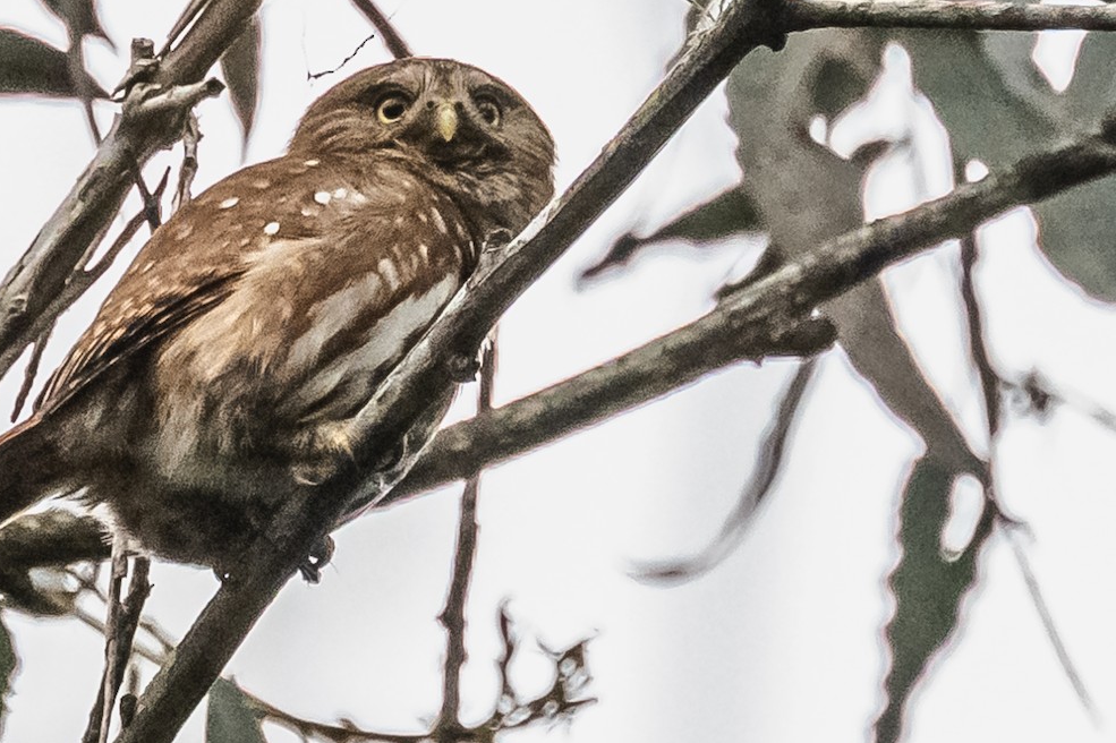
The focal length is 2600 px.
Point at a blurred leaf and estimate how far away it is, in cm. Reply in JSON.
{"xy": [832, 206], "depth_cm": 57.0}
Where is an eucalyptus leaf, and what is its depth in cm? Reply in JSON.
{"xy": [913, 618], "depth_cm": 55.6}
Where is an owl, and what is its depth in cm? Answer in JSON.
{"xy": [265, 319], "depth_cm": 57.2}
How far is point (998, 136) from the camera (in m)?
0.546
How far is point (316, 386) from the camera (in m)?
0.571
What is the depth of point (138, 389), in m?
0.576
